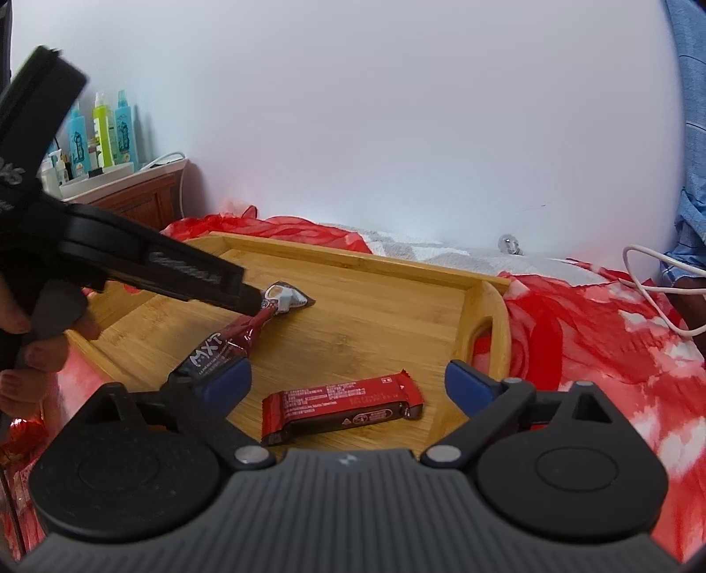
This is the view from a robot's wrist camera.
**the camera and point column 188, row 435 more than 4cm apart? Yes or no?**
yes

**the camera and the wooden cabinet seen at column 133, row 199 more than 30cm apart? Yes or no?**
yes

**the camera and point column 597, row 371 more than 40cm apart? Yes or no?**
no

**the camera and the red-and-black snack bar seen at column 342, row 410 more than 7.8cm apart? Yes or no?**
yes

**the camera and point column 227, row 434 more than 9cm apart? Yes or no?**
no

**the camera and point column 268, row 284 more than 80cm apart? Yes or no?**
no

